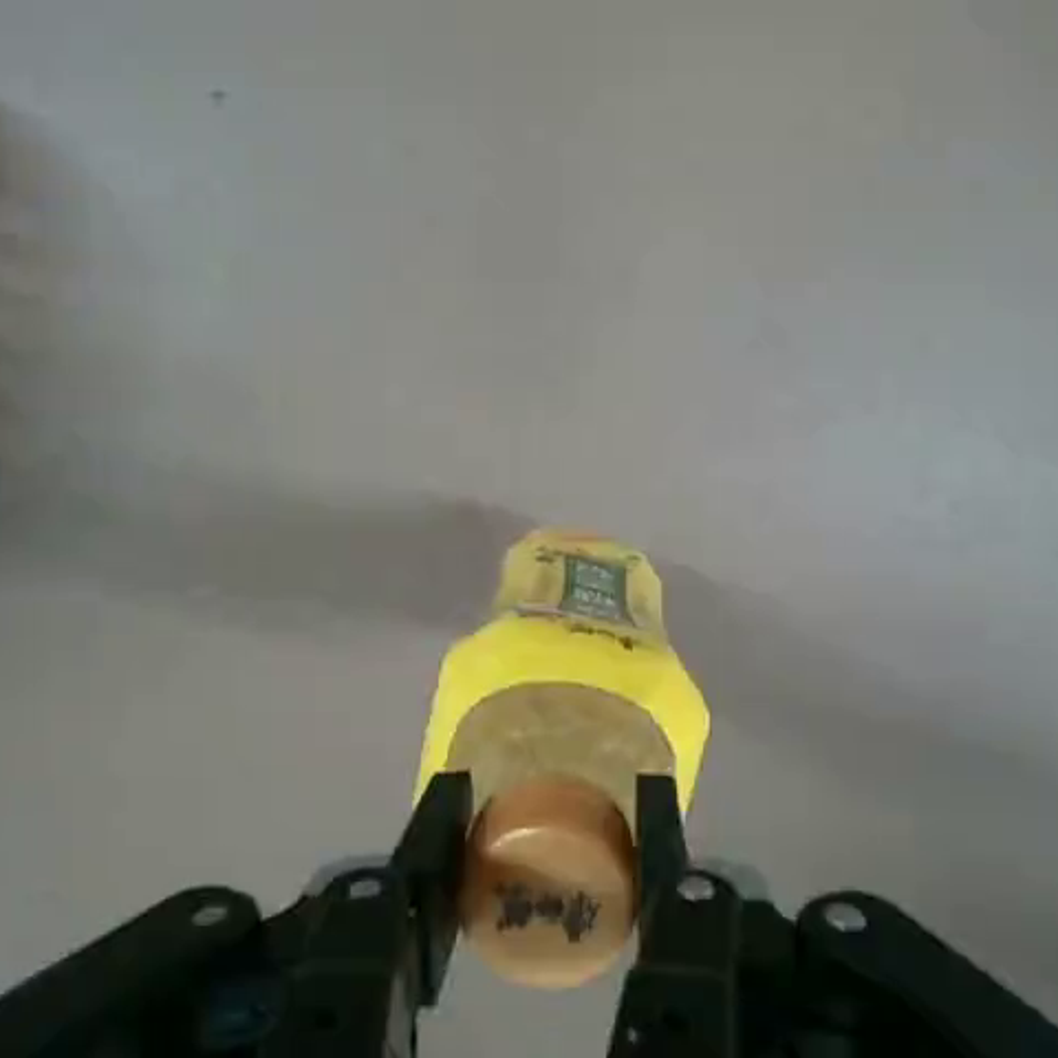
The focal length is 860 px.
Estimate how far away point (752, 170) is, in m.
0.399
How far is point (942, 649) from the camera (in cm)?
44.5
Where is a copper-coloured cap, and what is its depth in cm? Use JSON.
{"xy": [549, 869], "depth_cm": 13.5}
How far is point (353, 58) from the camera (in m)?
0.376
